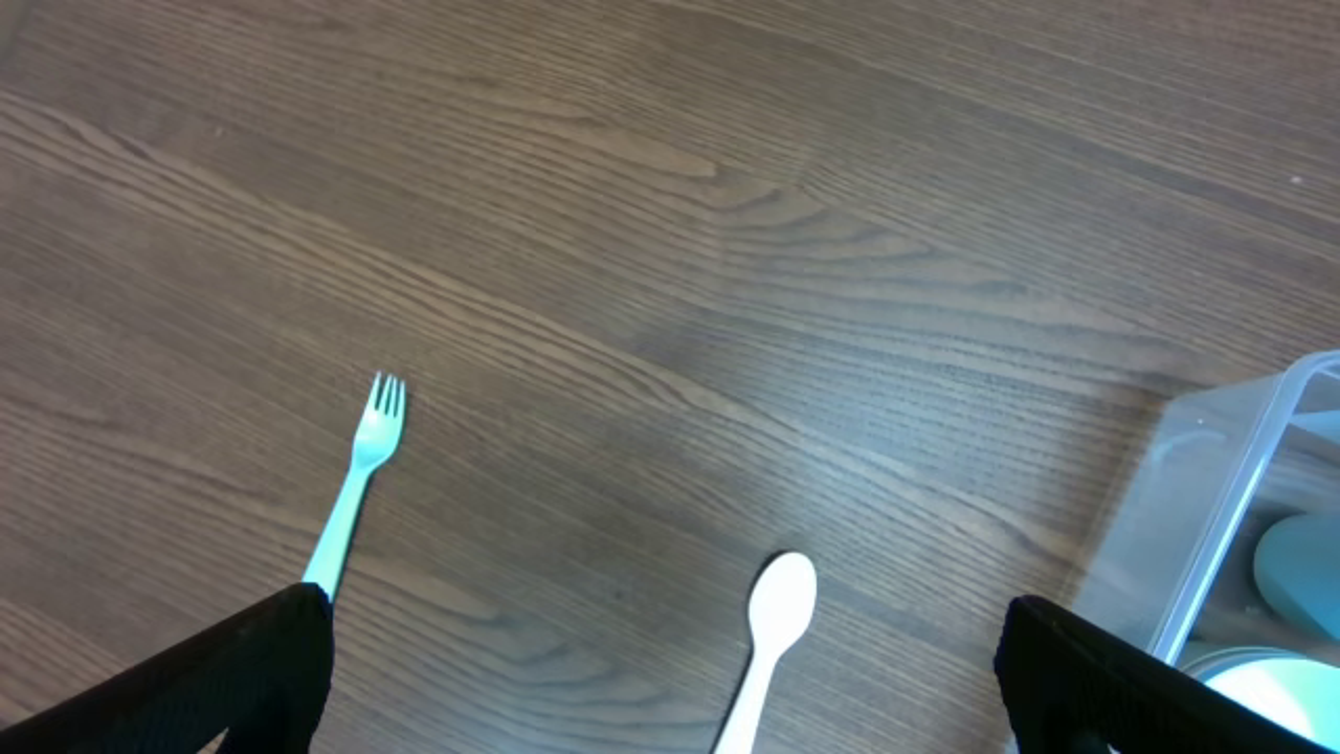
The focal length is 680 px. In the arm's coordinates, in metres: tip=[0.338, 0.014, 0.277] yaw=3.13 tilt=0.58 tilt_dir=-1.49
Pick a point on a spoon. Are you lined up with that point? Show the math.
Spoon: at (788, 583)
Going straight down, the gripper lands at: (702, 501)
Offset right in the picture ≈ 0.045 m
Offset up in the picture ≈ -0.042 m
Picture right, in the arm's axes = (cos(yaw), sin(yaw)) = (cos(3.13), sin(3.13)) = (-1.000, 0.012)
Picture up, in the arm's axes = (-sin(yaw), cos(yaw)) = (-0.012, -1.000)
Move = offset right · picture right + offset up · picture up = 0.045 · (-1.000, 0.012) + (-0.042) · (-0.012, -1.000) = (-0.044, 0.043) m
Goal = tip + move = (0.338, 0.014) + (-0.044, 0.043) = (0.294, 0.057) m
Distance to move = √((-0.044)² + 0.043²) = 0.062 m
Lined up (within 0.02 m)? 0.062 ≥ 0.02, so no
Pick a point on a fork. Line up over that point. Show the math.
Fork: at (384, 411)
Going straight down, the gripper lands at: (702, 501)
Offset right in the picture ≈ -0.183 m
Offset up in the picture ≈ 0.049 m
Picture right, in the arm's axes = (cos(yaw), sin(yaw)) = (cos(3.13), sin(3.13)) = (-1.000, 0.012)
Picture up, in the arm's axes = (-sin(yaw), cos(yaw)) = (-0.012, -1.000)
Move = offset right · picture right + offset up · picture up = -0.183 · (-1.000, 0.012) + 0.049 · (-0.012, -1.000) = (0.182, -0.051) m
Goal = tip + move = (0.338, 0.014) + (0.182, -0.051) = (0.520, -0.037) m
Distance to move = √(0.182² + (-0.051)²) = 0.189 m
Lined up before moving (within 0.02 m)? 0.189 ≥ 0.02, so no
